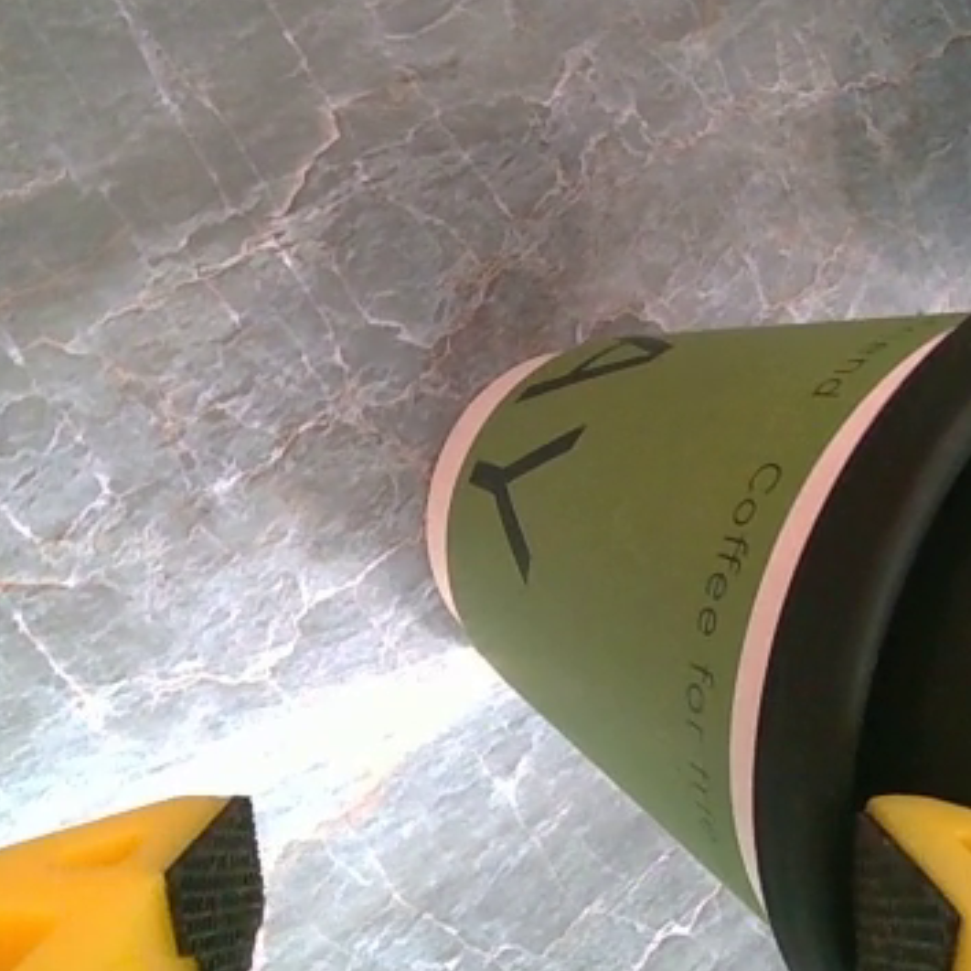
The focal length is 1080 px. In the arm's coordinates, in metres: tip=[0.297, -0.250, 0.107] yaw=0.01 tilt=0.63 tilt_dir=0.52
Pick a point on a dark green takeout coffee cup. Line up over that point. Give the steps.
Dark green takeout coffee cup: at (678, 525)
Spot straight below the gripper: (235, 590)
Gap right in the picture ≈ 0.025 m
Gap up in the picture ≈ 0.023 m
Picture right, in the arm's axes = (cos(yaw), sin(yaw)) = (cos(0.01), sin(0.01)) = (1.000, 0.010)
Picture up, in the arm's axes = (-sin(yaw), cos(yaw)) = (-0.010, 1.000)
Move = gap right × picture right + gap up × picture up = 0.025 × (1.000, 0.010) + 0.023 × (-0.010, 1.000) = (0.025, 0.023) m
Target = tip + move = (0.297, -0.250) + (0.025, 0.023) = (0.322, -0.227) m
Length of the move = √(0.025² + 0.023²) = 0.034 m
Lined up before the move (within 0.02 m)? 0.034 ≥ 0.02, so no
